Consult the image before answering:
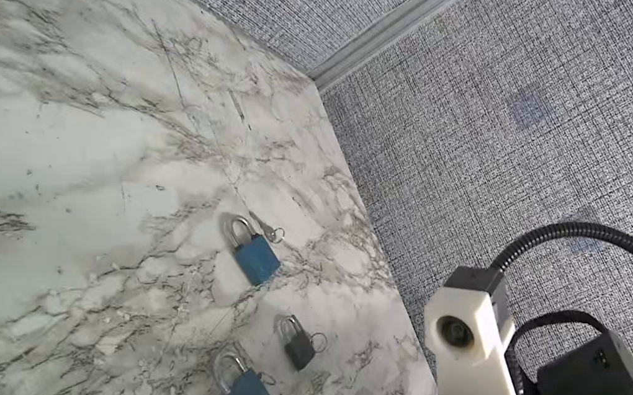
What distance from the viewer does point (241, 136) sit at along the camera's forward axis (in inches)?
21.95

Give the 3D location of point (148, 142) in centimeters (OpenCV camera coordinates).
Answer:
(-14.8, -4.7, 42.5)

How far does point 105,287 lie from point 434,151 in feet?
2.038

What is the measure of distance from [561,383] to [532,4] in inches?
27.62

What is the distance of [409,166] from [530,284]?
312mm

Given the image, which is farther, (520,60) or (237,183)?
(520,60)

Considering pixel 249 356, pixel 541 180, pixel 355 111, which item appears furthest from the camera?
pixel 355 111

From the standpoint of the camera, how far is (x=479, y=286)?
0.678 feet

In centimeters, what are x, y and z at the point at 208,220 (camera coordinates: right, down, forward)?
(-10.0, 2.2, 43.9)

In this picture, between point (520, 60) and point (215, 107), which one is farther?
point (520, 60)

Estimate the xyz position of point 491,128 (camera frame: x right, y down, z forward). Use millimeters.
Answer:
(333, -122, 744)

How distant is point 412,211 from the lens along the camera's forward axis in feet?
2.657

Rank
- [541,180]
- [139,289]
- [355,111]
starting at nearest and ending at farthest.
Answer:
[139,289] → [541,180] → [355,111]

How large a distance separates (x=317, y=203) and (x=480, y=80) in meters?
0.400

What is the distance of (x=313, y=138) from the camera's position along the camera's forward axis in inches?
29.19

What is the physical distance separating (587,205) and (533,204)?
0.296 feet

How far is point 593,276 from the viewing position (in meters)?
0.637

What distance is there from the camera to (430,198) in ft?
2.605

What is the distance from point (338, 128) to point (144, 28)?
470mm

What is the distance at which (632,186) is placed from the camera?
2.021 feet

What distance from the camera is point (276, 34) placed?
2.587ft

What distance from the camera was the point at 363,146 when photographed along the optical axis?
0.875m

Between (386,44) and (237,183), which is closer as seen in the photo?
(237,183)
